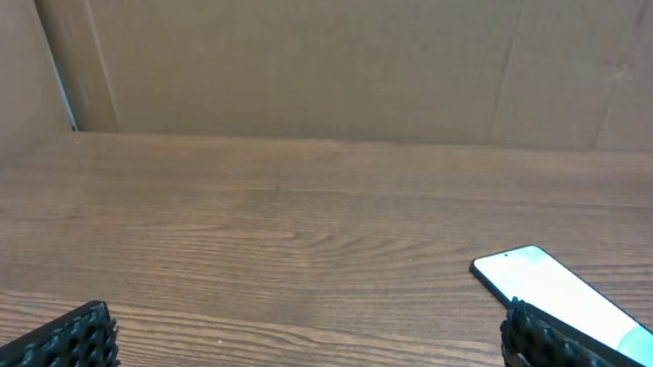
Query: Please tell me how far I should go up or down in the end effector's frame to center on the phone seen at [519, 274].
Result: 137 millimeters down
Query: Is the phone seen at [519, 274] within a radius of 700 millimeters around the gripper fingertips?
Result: yes
